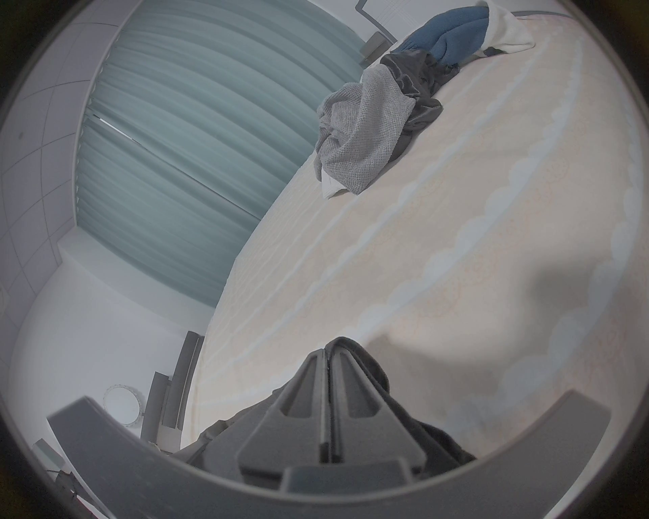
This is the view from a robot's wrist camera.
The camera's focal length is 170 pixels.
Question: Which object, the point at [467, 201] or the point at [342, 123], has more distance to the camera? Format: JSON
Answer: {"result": "point at [342, 123]"}

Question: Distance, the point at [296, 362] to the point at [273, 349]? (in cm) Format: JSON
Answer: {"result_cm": 5.6}

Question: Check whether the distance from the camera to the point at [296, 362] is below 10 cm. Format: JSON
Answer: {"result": false}

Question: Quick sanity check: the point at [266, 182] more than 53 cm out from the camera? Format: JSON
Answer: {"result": true}

